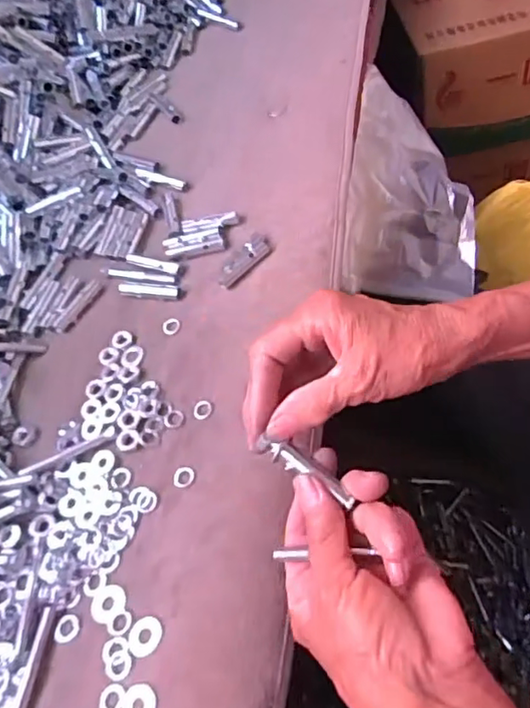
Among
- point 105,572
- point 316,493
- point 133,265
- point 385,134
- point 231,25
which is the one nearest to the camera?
point 316,493

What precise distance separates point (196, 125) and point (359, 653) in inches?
16.76

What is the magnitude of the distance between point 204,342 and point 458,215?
0.252m

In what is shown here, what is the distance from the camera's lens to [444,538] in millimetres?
606

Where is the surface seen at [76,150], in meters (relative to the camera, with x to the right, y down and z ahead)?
(-0.154, -0.177, 0.494)

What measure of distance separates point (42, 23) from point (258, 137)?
23.4 centimetres

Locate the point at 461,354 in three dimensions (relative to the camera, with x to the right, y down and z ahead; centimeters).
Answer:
(10.8, -0.1, 29.3)

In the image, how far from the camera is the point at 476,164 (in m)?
0.761

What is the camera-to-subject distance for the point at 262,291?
0.407 meters

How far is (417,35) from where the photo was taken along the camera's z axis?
60.6cm

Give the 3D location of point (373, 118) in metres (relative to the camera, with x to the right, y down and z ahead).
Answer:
(0.102, -0.222, 0.493)

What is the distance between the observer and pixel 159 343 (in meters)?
0.415

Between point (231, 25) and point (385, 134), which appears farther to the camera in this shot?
point (231, 25)

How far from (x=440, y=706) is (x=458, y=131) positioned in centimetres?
64.7

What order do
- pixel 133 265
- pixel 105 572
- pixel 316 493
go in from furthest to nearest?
pixel 133 265
pixel 105 572
pixel 316 493

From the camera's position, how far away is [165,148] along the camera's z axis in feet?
1.607

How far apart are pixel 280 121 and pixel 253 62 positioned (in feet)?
0.285

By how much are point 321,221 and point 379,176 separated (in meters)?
0.096

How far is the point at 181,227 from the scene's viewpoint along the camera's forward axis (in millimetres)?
445

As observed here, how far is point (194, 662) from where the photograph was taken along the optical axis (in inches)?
12.49

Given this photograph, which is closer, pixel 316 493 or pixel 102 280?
pixel 316 493

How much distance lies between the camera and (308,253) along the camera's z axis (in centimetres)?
41.2

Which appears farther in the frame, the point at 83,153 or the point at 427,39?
the point at 427,39
